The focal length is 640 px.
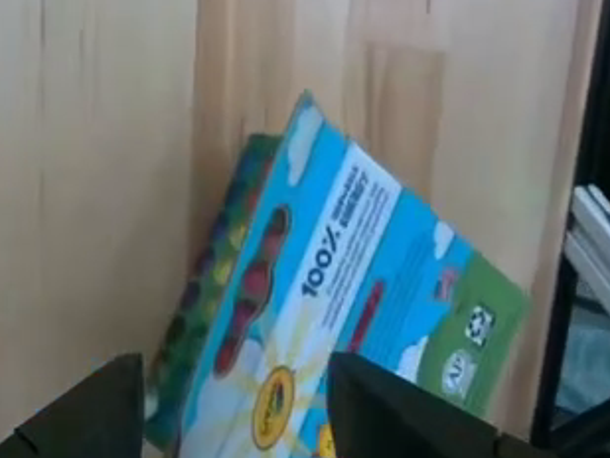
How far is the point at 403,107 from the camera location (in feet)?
0.564

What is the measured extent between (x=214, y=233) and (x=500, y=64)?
115mm

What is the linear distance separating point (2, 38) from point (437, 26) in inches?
4.60

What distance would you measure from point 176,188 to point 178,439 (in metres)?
0.047

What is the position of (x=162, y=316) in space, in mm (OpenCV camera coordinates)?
(-28, 18, 125)

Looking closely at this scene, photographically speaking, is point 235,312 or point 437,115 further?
point 437,115

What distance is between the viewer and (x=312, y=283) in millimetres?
118

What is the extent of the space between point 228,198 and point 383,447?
0.062 m

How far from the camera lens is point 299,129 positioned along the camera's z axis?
0.110 meters

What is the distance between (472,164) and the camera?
201 millimetres

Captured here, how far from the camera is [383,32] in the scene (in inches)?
6.34

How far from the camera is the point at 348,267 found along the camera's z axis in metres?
0.124

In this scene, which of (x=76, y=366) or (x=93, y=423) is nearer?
(x=93, y=423)

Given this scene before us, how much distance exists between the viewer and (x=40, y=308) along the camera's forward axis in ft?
0.342

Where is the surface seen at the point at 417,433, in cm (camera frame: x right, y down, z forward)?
(1.3, 2.4, 7.9)

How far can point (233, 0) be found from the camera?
12.6cm

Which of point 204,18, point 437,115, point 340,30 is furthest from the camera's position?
point 437,115

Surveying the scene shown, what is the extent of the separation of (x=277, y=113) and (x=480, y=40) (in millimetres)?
80

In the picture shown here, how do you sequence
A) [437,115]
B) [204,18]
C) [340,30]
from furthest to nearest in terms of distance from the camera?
1. [437,115]
2. [340,30]
3. [204,18]

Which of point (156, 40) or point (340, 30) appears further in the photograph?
point (340, 30)

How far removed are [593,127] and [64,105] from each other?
0.213 m

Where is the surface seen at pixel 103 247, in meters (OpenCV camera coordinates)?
(-0.037, 0.003, 0.112)

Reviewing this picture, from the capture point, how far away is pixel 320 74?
147mm
